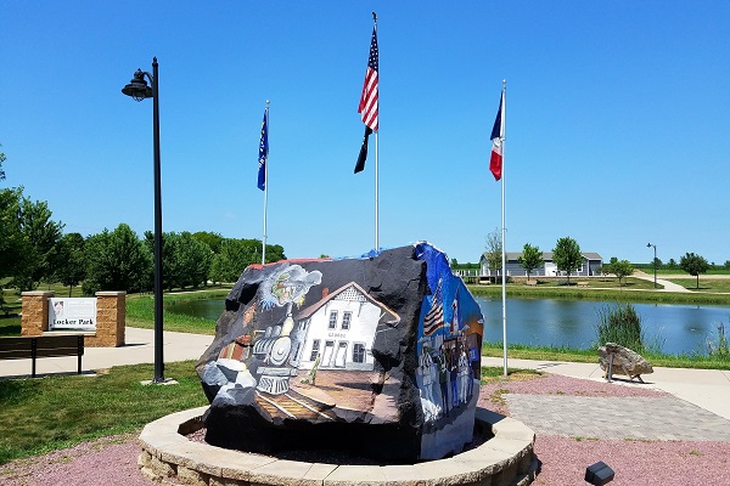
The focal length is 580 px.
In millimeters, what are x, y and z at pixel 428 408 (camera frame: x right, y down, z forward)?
(596, 1550, 5457)

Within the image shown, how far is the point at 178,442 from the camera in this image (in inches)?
226

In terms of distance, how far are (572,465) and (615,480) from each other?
523mm

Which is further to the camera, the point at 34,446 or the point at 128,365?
the point at 128,365

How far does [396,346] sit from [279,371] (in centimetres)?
122

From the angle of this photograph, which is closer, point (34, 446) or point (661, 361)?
point (34, 446)

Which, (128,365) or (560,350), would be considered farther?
(560,350)

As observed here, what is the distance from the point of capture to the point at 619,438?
784cm

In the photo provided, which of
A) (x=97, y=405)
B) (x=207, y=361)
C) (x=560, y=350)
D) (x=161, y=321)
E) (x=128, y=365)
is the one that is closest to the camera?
(x=207, y=361)

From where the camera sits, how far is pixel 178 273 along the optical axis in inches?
2594

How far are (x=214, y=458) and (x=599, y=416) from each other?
6441mm

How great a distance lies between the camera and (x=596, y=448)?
23.6 ft

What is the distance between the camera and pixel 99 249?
5147 centimetres

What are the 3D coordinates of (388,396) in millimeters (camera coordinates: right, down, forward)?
(211, 1369, 5203)

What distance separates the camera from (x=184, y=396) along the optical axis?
9852 millimetres

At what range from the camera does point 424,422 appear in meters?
5.28

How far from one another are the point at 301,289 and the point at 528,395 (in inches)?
251

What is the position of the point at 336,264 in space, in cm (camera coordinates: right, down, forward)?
(-30, 23, 623)

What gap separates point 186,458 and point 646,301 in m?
49.1

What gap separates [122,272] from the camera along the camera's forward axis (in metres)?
51.3

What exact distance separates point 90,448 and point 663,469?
6.46 m

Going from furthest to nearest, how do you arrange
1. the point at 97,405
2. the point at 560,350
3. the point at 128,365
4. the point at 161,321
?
1. the point at 560,350
2. the point at 128,365
3. the point at 161,321
4. the point at 97,405

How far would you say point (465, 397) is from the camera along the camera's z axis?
641cm
